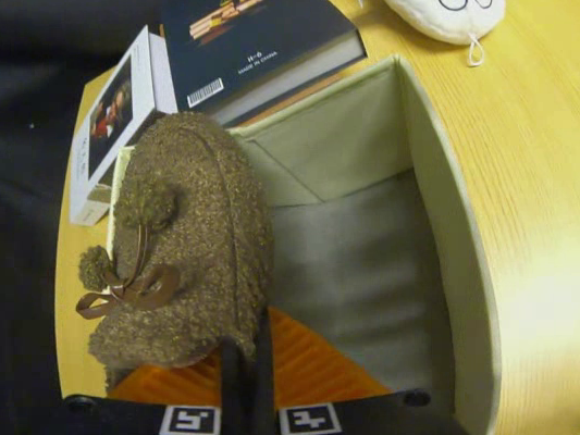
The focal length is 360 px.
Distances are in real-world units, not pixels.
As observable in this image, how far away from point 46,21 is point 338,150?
65.1 cm

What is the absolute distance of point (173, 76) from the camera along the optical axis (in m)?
0.309

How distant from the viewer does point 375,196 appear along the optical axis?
31.0 centimetres

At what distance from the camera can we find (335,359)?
10.9 centimetres

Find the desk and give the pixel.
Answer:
(578, 197)

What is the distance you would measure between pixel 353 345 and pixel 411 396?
22.6 centimetres

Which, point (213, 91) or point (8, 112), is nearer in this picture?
point (213, 91)

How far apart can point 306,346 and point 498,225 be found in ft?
0.792

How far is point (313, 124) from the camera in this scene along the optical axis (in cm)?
20.6

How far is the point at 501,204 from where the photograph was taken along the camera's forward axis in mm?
281

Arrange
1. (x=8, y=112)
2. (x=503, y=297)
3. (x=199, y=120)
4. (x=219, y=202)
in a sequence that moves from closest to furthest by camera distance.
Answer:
(x=219, y=202), (x=199, y=120), (x=503, y=297), (x=8, y=112)

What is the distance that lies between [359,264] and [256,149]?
0.502 ft

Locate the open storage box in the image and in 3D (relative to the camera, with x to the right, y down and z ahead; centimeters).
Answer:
(371, 231), at (7.1, 1.5, 30.7)

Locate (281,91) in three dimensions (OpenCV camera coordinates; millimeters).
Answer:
(-6, -121, 285)

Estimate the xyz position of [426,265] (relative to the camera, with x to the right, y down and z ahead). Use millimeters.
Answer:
(113, 48, 280)

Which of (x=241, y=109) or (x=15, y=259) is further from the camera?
(x=15, y=259)

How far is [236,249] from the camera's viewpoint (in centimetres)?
12.8

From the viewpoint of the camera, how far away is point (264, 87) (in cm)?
27.7

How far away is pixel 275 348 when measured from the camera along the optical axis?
117 mm

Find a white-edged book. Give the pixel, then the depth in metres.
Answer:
[115,127], 0.373 metres
